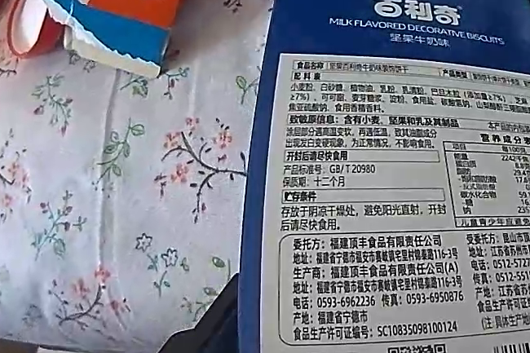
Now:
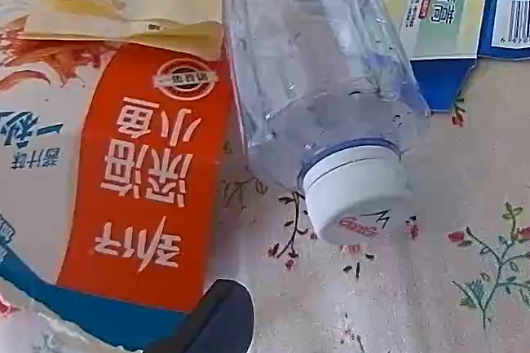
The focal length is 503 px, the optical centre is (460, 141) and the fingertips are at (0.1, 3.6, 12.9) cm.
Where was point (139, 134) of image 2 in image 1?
out of view
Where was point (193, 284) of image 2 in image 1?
[170, 11]
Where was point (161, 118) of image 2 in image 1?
out of view
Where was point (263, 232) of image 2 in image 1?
out of view
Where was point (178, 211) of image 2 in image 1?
out of view
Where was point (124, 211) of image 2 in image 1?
out of view
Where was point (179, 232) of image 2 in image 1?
out of view
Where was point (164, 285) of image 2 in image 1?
[152, 8]
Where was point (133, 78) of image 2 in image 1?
out of view
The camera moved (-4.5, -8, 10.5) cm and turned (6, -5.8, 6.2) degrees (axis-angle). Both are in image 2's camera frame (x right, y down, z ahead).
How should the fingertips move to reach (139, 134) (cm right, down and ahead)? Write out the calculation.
Match in image 1: out of view, so can't triangulate
Estimated depth: about 14.9 cm
Right of the camera: about -11.2 cm
Down from the camera: about -0.2 cm
From the fingertips = (right, down, depth) - fingertips = (-11.2, -0.2, 14.9) - (0.1, 3.6, 12.9) = (-11.3, -3.8, 2.0) cm
Between the fingers? no
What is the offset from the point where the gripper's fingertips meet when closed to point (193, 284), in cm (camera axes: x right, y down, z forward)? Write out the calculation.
Match in image 1: (170, 11)
Lens distortion: too large to triangulate
Estimated depth: about 14.9 cm
Right of the camera: about -9.1 cm
Down from the camera: about 4.9 cm
From the fingertips = (right, down, depth) - fingertips = (-9.1, 4.9, 14.9) - (0.1, 3.6, 12.9) = (-9.2, 1.3, 2.0) cm
Between the fingers? no
